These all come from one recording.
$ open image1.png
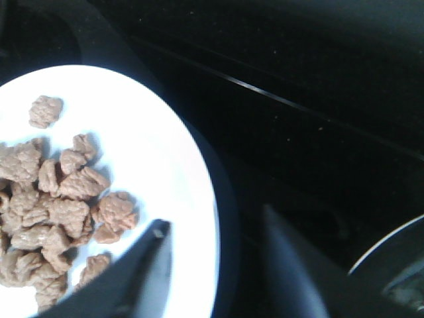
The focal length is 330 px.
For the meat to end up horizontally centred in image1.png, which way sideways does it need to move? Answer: Right
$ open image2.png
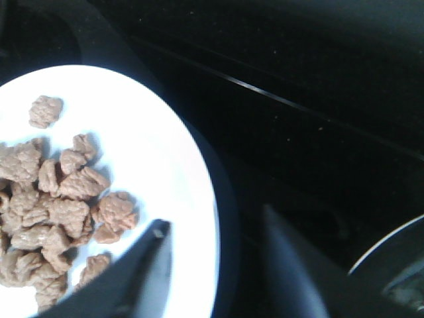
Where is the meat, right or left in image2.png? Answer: Left
